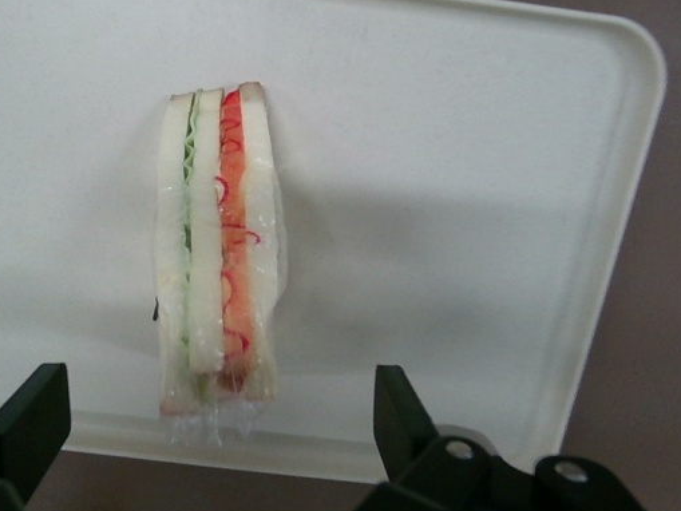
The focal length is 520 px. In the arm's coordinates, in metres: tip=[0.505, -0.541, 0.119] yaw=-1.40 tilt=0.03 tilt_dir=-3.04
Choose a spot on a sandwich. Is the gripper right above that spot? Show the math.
Sandwich: pixel (217, 253)
Where the gripper would land: (231, 333)
Gap right in the picture: about -0.005 m
Gap up in the picture: about 0.027 m
Picture right, in the arm's axes = (cos(yaw), sin(yaw)) = (cos(-1.40), sin(-1.40)) = (0.170, -0.985)
Picture up, in the arm's axes = (-sin(yaw), cos(yaw)) = (0.985, 0.170)
Move = gap right * picture right + gap up * picture up = -0.005 * (0.170, -0.985) + 0.027 * (0.985, 0.170) = (0.026, 0.010) m
New position = tip + move = (0.505, -0.541) + (0.026, 0.010) = (0.531, -0.531) m
Distance to move = sqrt(0.026^2 + 0.010^2) = 0.028 m
Lined up (within 0.02 m)? 0.028 >= 0.02, so no
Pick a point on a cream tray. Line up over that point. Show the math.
Cream tray: pixel (462, 173)
Where the gripper would land: (231, 333)
Gap right in the picture: about 0.115 m
Gap up in the picture: about 0.047 m
Picture right, in the arm's axes = (cos(yaw), sin(yaw)) = (cos(-1.40), sin(-1.40)) = (0.170, -0.985)
Picture up, in the arm's axes = (-sin(yaw), cos(yaw)) = (0.985, 0.170)
Move = gap right * picture right + gap up * picture up = 0.115 * (0.170, -0.985) + 0.047 * (0.985, 0.170) = (0.066, -0.105) m
New position = tip + move = (0.505, -0.541) + (0.066, -0.105) = (0.571, -0.646) m
Distance to move = sqrt(0.066^2 + (-0.105)^2) = 0.124 m
Lined up already (within 0.02 m)? 0.124 >= 0.02, so no
